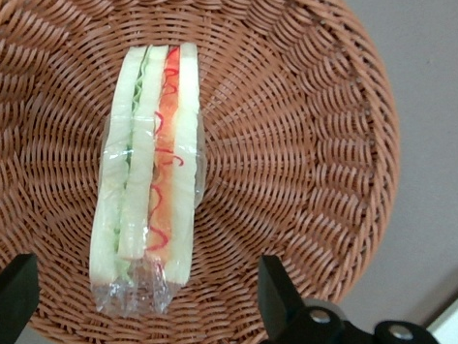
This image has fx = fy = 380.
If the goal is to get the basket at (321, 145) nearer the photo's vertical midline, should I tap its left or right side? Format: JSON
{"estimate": "right"}
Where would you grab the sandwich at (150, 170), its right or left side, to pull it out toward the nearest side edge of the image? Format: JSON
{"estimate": "left"}
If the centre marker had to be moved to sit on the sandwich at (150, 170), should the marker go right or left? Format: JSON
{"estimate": "left"}
